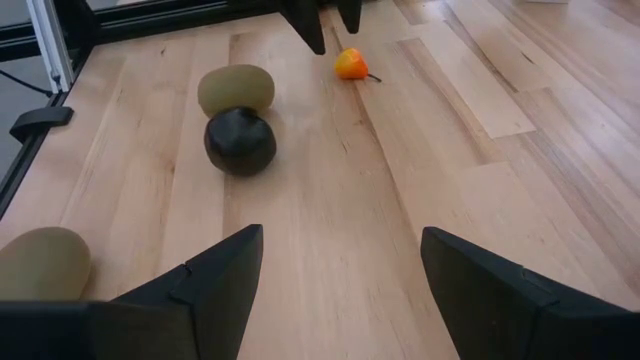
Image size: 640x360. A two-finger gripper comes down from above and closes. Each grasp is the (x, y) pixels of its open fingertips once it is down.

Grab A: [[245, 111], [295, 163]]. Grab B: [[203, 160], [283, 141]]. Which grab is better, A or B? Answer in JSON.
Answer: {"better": "B", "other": "slips"}

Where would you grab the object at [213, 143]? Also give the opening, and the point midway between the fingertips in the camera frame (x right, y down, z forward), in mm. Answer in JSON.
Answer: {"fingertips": [[192, 165], [289, 130]], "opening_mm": 85, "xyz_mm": [-63, -29, 272]}

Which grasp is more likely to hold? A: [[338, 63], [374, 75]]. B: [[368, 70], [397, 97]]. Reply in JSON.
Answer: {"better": "A", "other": "finger_hits_object"}

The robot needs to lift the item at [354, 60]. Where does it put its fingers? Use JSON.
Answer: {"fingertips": [[320, 83], [381, 63]]}

